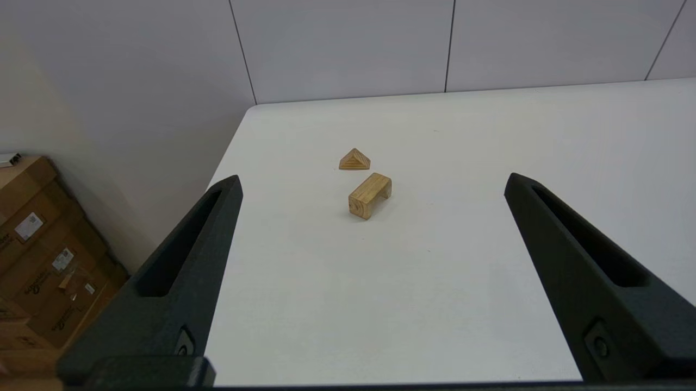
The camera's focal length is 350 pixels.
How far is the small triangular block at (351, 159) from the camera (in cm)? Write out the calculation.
Real size ~ 4.2 cm
Edge pixels: (341, 159), (368, 159)
Apparent size = 368 - 341 = 27 px
Depth = focal length * real size / apparent size = 350 * 4.2 / 27 = 54.4 cm
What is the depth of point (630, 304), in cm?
6.9
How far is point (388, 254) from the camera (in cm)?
41.2
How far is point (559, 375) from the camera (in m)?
0.30
